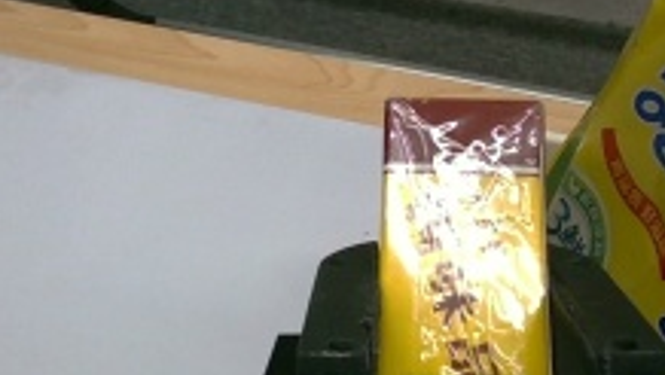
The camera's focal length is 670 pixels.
does the surface at (401,214) sit closer to the lens than the surface at (227,99) does
yep

How far does the surface at (141,126) lie from the point of view of this shot, in m? No need to be exact.
0.35m

Given the surface at (578,364) and the surface at (343,16), return the one closer to the camera.
the surface at (578,364)

